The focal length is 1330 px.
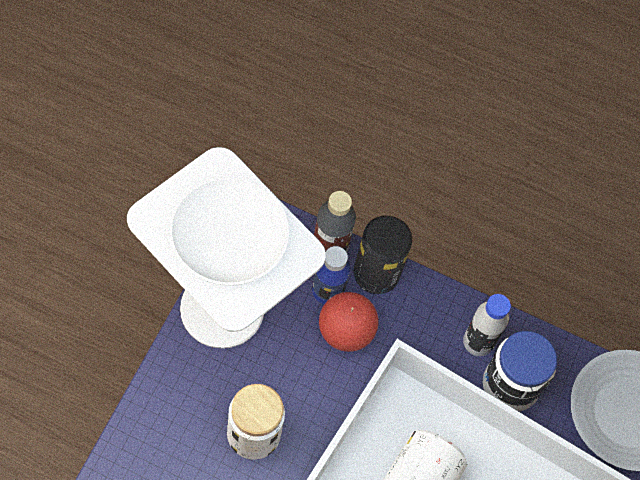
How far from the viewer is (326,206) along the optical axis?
175.9 centimetres

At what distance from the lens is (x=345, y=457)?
173.7 cm

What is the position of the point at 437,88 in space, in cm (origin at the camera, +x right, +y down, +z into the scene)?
(25.5, -32.9, 287.9)

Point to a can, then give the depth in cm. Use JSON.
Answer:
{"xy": [382, 254], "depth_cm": 173.5}

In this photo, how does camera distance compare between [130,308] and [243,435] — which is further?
[130,308]

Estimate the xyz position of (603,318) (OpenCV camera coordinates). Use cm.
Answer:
(57.3, 15.9, 268.1)

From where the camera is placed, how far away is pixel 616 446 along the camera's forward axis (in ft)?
5.815

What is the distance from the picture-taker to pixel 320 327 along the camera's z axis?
5.811 feet

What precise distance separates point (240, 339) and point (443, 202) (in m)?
1.060

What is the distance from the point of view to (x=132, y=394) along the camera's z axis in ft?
5.747

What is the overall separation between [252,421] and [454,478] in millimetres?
267

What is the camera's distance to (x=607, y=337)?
8.739 ft

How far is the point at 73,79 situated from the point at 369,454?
1.367 meters

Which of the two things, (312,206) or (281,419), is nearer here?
(281,419)

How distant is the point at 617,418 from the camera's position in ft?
5.881

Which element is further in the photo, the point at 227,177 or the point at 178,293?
the point at 178,293

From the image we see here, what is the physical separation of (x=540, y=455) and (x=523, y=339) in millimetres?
168

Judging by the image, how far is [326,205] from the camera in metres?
1.760
